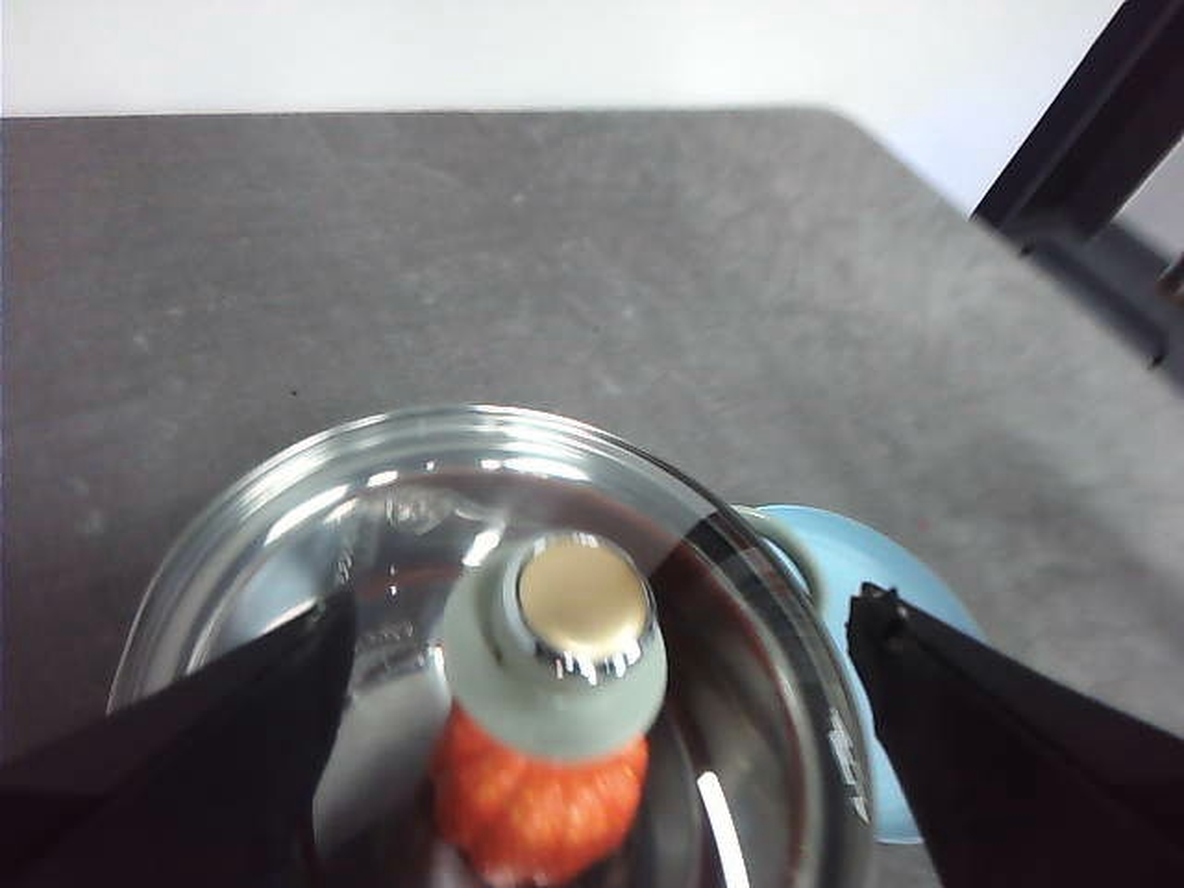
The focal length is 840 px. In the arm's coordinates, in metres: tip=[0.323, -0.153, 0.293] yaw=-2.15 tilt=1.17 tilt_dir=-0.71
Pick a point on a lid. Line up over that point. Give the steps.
Lid: pixel (491, 648)
Spot straight below the gripper: below the image
Error right in the image ≈ -0.003 m
Error up in the image ≈ 0.061 m
Image right, in the arm's axes = (cos(yaw), sin(yaw)) = (cos(-2.15), sin(-2.15)) = (-0.547, -0.837)
Image up, in the arm's axes = (-sin(yaw), cos(yaw)) = (0.837, -0.547)
Move = error right * image right + error up * image up = -0.003 * (-0.547, -0.837) + 0.061 * (0.837, -0.547) = (0.053, -0.031) m
Goal = tip + move = (0.323, -0.153) + (0.053, -0.031) = (0.376, -0.184) m
Length of the move = sqrt(0.053^2 + (-0.031)^2) = 0.061 m
Lined up to begin with (within 0.02 m)? 0.061 >= 0.02, so no
